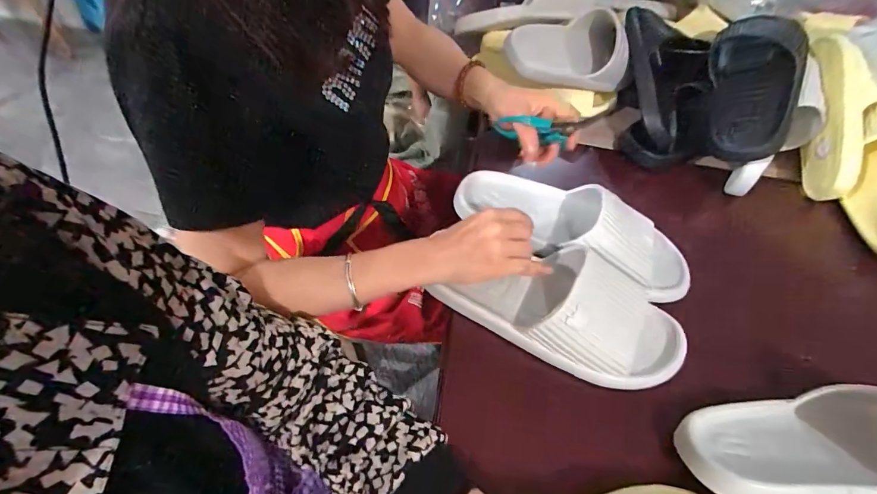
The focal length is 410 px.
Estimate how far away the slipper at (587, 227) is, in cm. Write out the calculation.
Edges: (463, 178), (690, 278)
True size across the view ≈ 29.7 cm
Apparent size = √((690 − 463)² + (278 − 178)²) = 248 px
Depth = focal length × true size ÷ apparent size = 410 × 29.7 ÷ 248 = 49.1 cm
